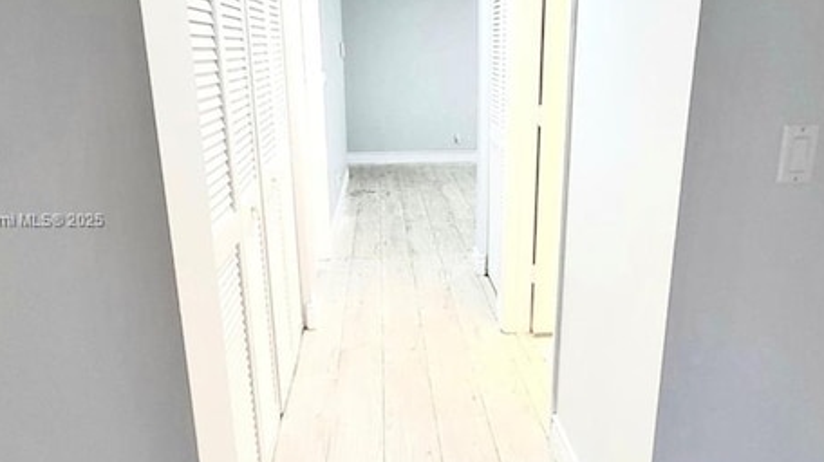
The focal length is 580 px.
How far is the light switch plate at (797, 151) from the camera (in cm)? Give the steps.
Edge pixels: (800, 124), (792, 184)
True size ≈ 11.7 cm
Size in pixels = sqrt((800 - 792)^2 + (184 - 124)^2) = 61 px
Depth = focal length * true size / size in pixels = 580 * 11.7 / 61 = 111.2 cm
